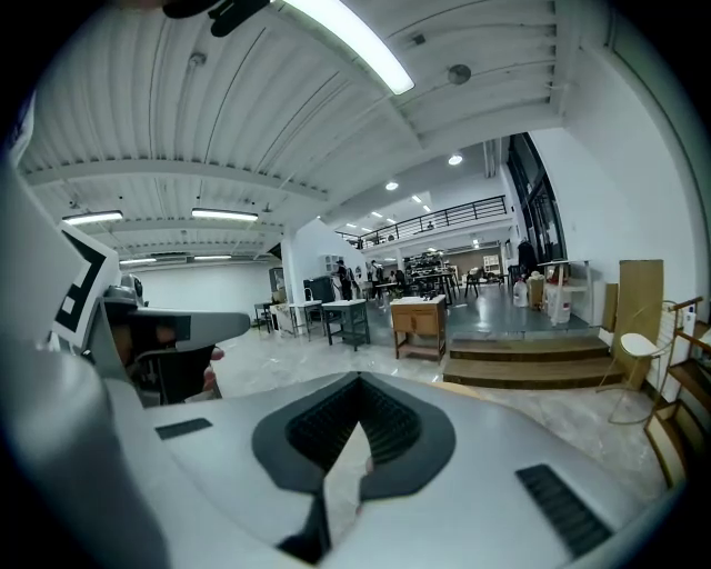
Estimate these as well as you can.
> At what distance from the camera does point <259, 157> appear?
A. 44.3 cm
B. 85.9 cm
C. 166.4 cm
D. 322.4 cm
C.
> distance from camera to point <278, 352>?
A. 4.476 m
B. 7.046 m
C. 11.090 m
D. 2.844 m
D.
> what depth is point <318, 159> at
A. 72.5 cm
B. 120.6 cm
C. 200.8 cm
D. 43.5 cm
C.
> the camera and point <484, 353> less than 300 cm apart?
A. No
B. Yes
B.
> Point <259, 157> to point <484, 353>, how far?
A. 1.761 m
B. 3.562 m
B.
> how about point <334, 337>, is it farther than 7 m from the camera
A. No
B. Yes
A.
